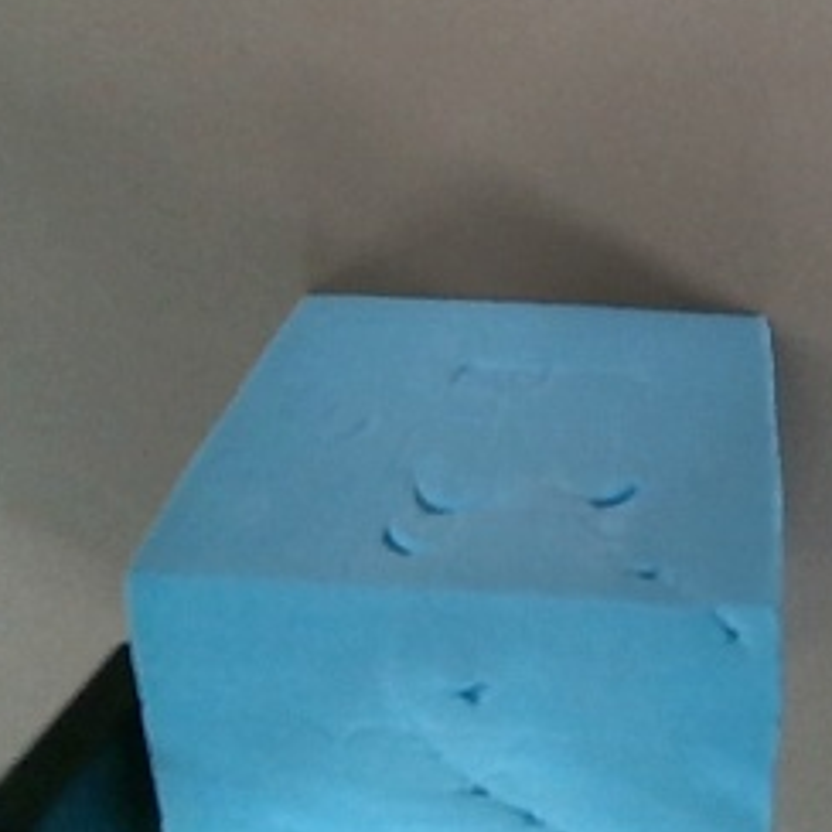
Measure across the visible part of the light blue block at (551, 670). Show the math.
Physical size ~ 5.9 cm
Endpoints: (134, 654), (778, 680)
Size in pixels = sqrt((778 - 134)**2 + (680 - 654)**2) = 645 px
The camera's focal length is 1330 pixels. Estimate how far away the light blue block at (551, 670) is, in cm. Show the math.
Depth = focal length * physical size / size in pixels = 1330 * 5.9 / 645 = 12.2 cm
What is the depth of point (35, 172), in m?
0.17
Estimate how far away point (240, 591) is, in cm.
11.9
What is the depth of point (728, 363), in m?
0.16
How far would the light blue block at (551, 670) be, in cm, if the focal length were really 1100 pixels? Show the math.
Depth = focal length * physical size / size in pixels = 1100 * 5.9 / 645 = 10.1 cm
